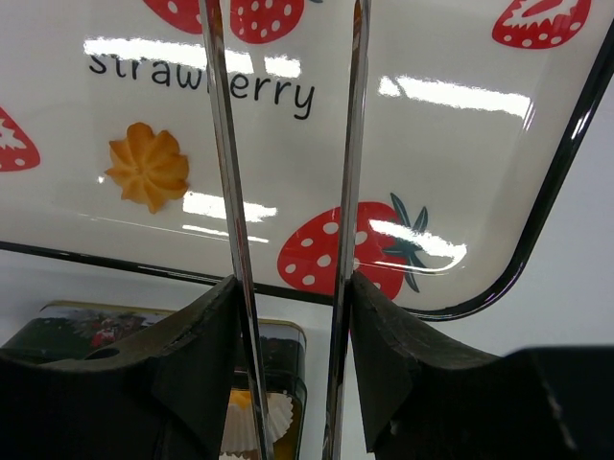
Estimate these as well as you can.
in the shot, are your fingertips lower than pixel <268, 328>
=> no
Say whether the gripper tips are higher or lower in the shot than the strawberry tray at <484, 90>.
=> lower
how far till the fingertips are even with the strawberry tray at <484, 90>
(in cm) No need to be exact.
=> 8 centimetres
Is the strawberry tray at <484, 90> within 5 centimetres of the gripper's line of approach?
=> no
